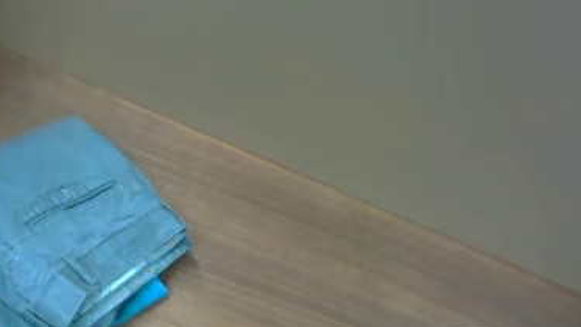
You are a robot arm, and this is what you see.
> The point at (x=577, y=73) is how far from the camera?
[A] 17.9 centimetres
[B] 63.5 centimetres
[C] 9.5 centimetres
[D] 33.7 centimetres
B
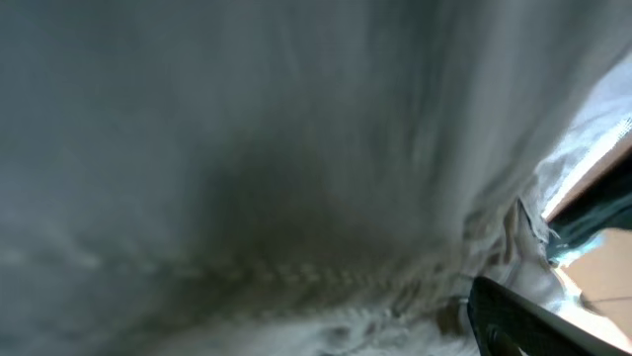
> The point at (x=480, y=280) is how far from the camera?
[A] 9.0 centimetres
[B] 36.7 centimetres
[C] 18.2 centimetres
A
